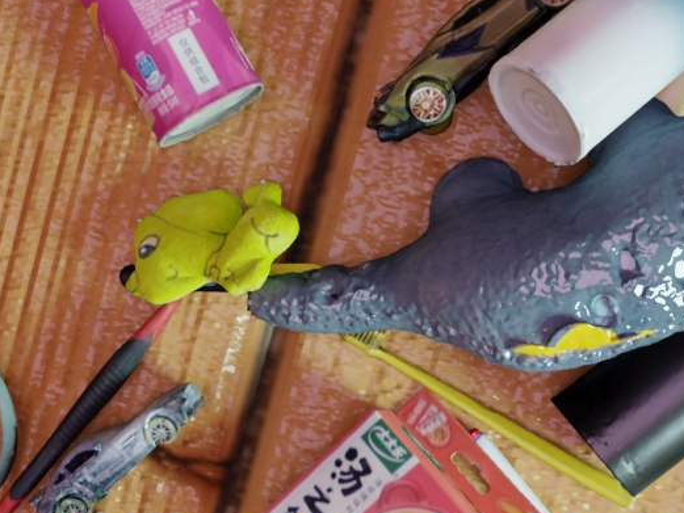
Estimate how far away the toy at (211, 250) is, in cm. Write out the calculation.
Edge pixels: (126, 266), (294, 240)
Physical size across the line of sight ≈ 9.7 cm
Size in pixels = √((294 - 126)² + (266 - 240)²) = 170 px
Focal length ≈ 1200 px
Depth = focal length · physical size / size in pixels = 1200 · 9.7 / 170 = 68.5 cm
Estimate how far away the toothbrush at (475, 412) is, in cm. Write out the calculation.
Edge pixels: (358, 334), (632, 501)
Physical size across the line of sight ≈ 18.3 cm
Size in pixels = √((632 - 358)² + (501 - 334)²) = 321 px
Depth = focal length · physical size / size in pixels = 1200 · 18.3 / 321 = 68.4 cm
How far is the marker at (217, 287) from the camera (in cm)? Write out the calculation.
Edge pixels: (119, 271), (317, 269)
Physical size across the line of sight ≈ 11.7 cm
Size in pixels = √((317 - 119)² + (271 - 269)²) = 198 px
Depth = focal length · physical size / size in pixels = 1200 · 11.7 / 198 = 70.9 cm
